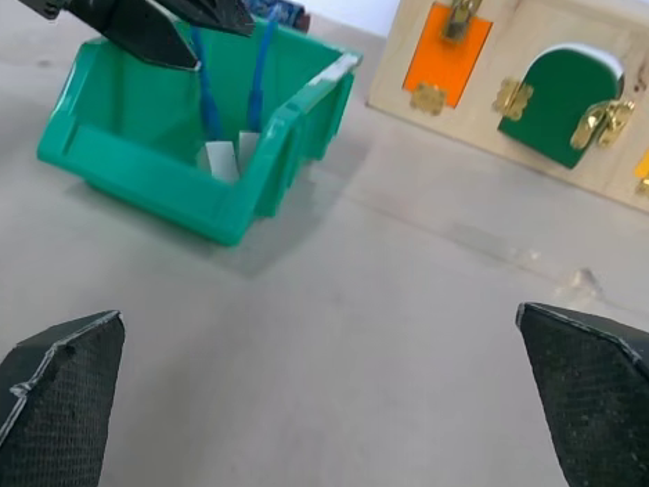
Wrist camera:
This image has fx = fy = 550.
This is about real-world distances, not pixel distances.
How far apart, point to point, are the point at (118, 11) and the point at (619, 126)? No need to be exact.
37cm
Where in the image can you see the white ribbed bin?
not in the image
